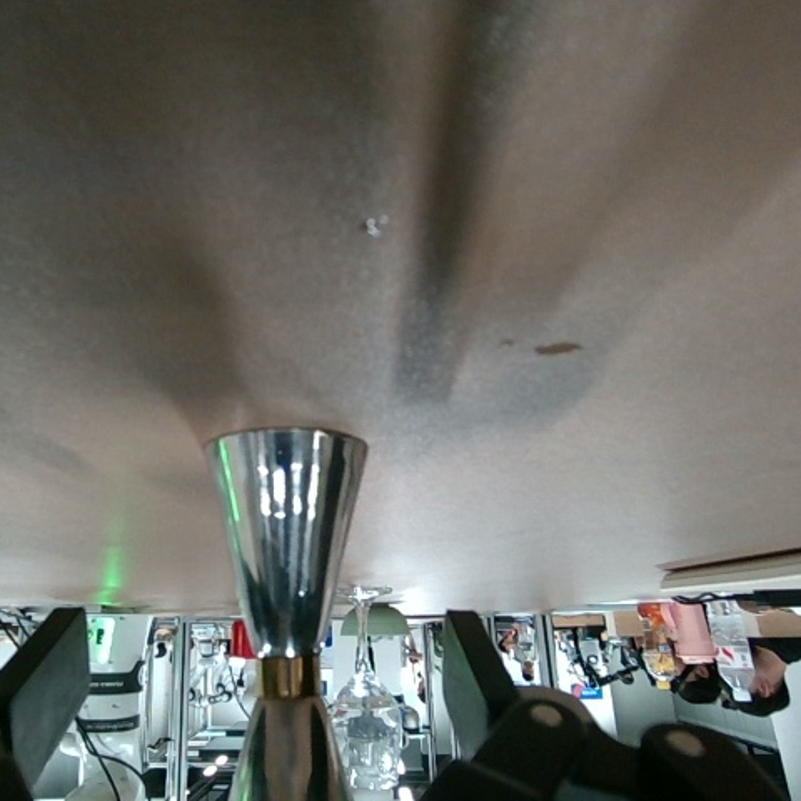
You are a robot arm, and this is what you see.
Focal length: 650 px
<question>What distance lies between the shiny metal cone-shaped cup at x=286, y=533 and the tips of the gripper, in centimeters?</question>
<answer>4.1 cm</answer>
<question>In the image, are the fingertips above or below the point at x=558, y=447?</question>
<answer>below</answer>
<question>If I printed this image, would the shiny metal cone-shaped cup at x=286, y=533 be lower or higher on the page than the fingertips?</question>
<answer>higher</answer>
